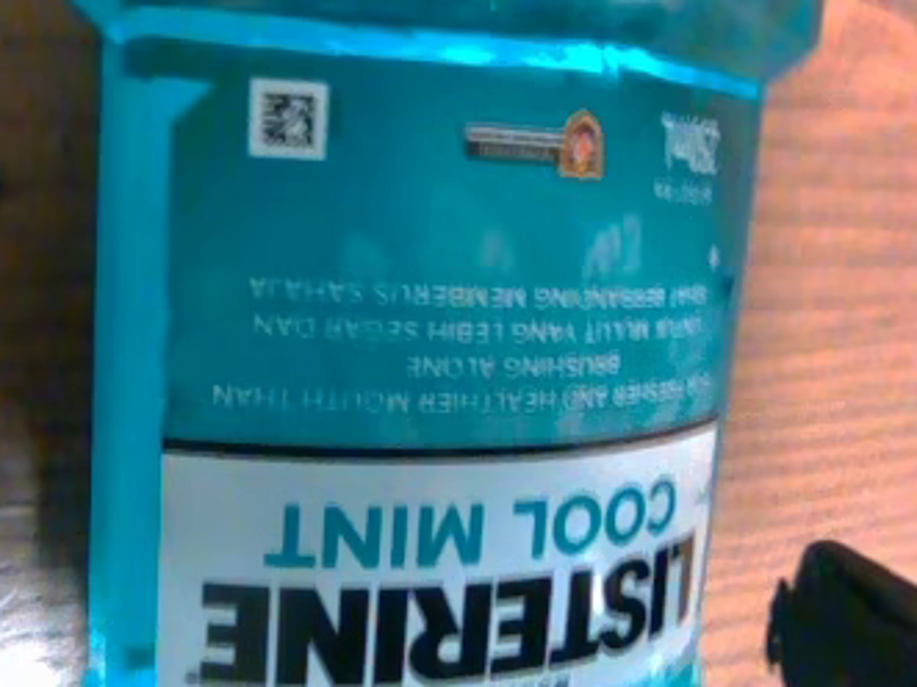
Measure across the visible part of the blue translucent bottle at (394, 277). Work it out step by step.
Physical span ≈ 6.1 cm
Endpoints: (101, 277), (738, 277)
Span in pixels = 738 - 101 = 637 px
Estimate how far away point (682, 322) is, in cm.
8.3
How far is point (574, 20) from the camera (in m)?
0.07
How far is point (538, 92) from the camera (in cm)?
7.2
